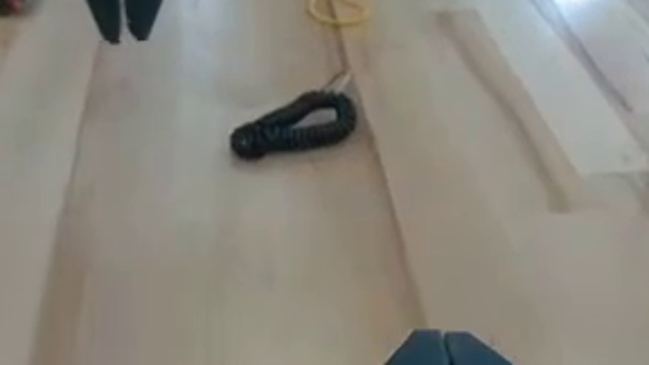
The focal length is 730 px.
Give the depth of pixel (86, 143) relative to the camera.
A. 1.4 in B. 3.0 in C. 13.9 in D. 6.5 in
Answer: C. 13.9 in
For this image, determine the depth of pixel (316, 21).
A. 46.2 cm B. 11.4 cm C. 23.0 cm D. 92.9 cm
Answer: A. 46.2 cm
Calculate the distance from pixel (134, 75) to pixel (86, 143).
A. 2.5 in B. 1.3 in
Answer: A. 2.5 in
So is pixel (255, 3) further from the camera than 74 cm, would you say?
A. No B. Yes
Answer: A. No
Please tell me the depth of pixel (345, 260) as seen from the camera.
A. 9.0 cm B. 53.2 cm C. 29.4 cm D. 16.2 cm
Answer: C. 29.4 cm
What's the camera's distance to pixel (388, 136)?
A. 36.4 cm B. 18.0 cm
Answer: A. 36.4 cm
